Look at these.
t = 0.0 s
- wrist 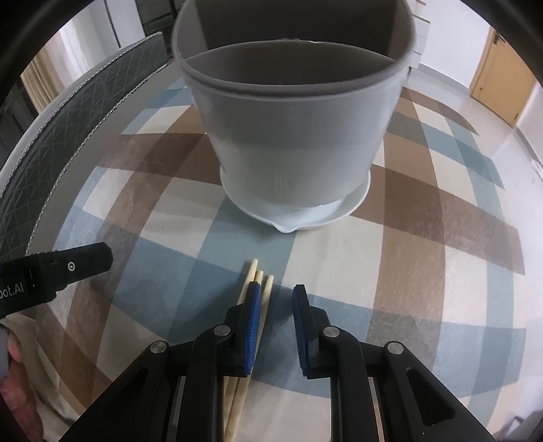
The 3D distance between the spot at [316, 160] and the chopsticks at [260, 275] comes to 8.0 centimeters.
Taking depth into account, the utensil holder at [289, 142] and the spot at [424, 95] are 38.6 centimeters apart.
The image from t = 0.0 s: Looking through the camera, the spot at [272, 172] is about 9.6 centimeters away.
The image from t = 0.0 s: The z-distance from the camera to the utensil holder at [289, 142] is 7.6 centimeters.
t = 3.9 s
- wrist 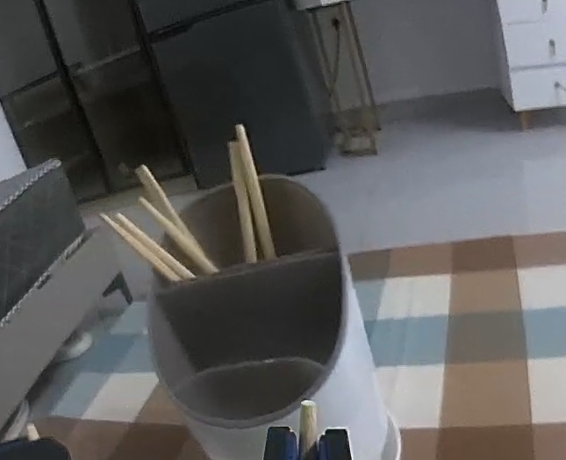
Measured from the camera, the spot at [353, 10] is 212.4 centimeters away.
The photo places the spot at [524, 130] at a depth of 179.5 centimeters.
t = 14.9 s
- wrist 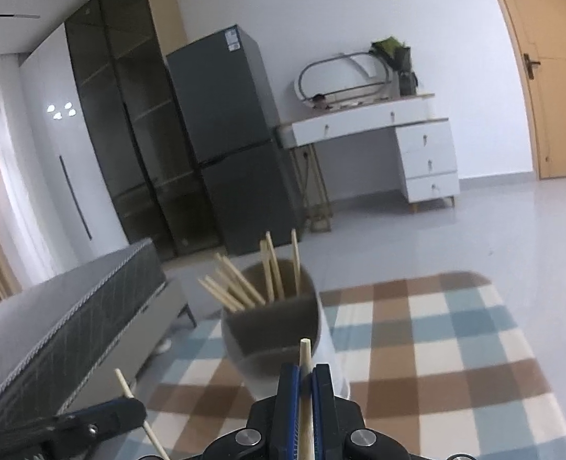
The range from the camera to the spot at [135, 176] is 210.8 centimeters.
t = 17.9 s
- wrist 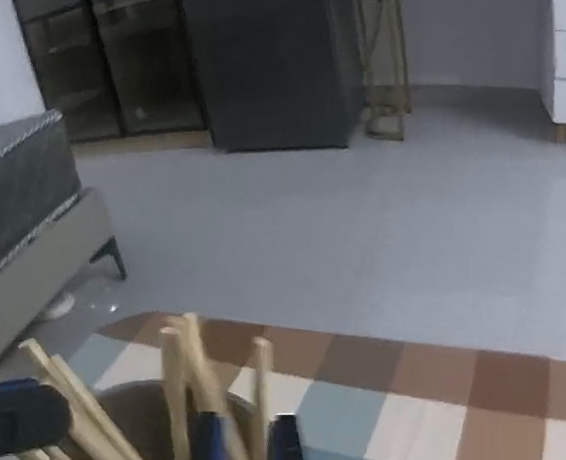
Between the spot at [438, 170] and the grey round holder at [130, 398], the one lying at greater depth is the spot at [438, 170].
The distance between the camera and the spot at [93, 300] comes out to 118.7 centimeters.
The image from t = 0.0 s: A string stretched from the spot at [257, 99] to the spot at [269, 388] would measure 14.4 centimeters.
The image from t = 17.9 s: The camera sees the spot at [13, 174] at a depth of 92.6 centimeters.
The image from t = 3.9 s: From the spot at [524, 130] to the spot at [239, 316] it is 179.8 centimeters.
